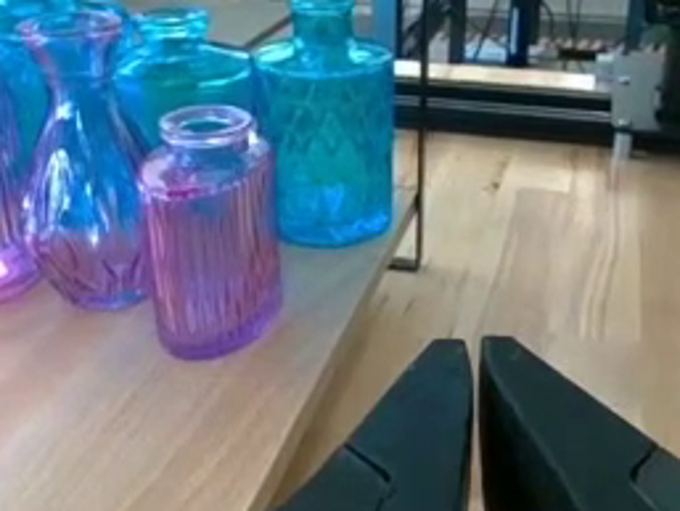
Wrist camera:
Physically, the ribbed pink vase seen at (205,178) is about 0.089 meters in length.
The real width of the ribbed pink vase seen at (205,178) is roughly 0.044 meters.
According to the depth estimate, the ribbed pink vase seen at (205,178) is 0.290 meters from the camera.
